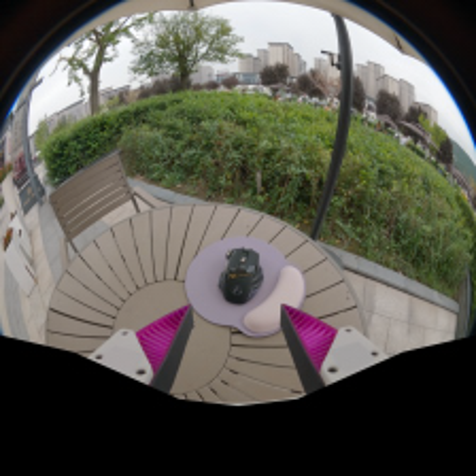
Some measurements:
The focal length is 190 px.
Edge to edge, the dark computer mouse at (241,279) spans 0.081 metres.
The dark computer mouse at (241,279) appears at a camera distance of 0.344 metres.
